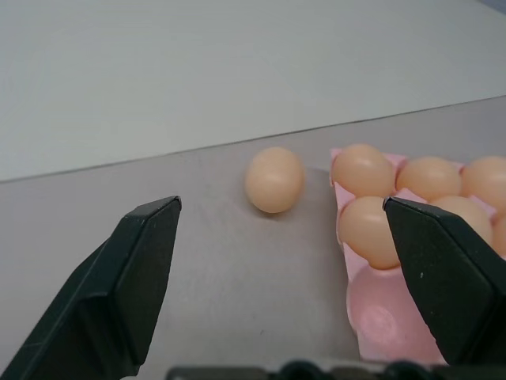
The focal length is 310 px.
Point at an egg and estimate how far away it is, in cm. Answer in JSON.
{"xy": [273, 180], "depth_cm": 20.1}
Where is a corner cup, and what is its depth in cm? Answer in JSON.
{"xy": [380, 321], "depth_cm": 15.8}
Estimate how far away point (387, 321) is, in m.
0.16
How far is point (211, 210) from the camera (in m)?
0.21
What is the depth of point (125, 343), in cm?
6.6
